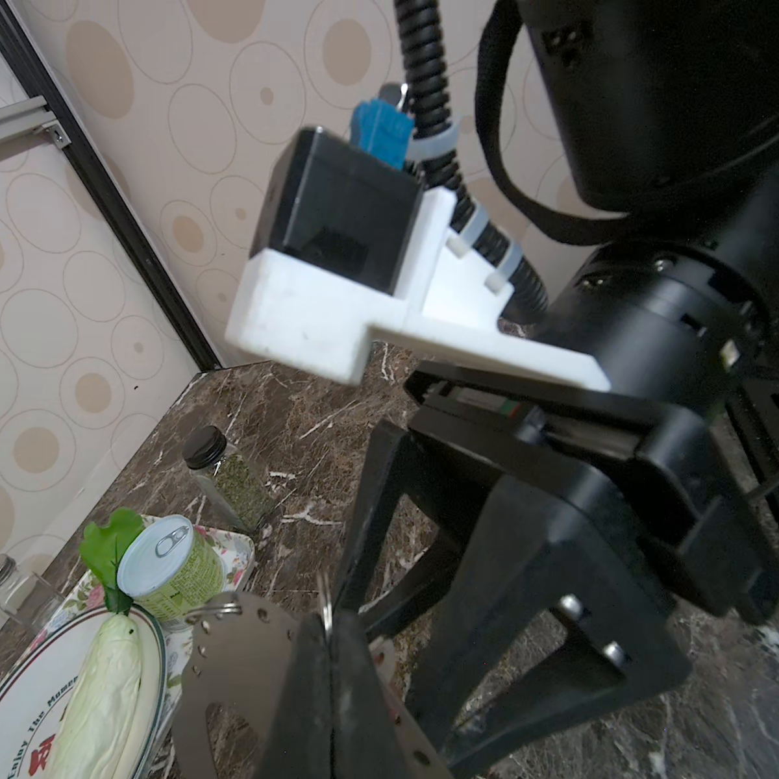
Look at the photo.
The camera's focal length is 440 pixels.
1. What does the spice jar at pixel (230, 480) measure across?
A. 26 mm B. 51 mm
B
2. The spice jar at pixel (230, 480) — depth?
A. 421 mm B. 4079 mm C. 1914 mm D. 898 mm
A
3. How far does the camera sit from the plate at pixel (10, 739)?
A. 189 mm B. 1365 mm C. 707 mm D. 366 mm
D
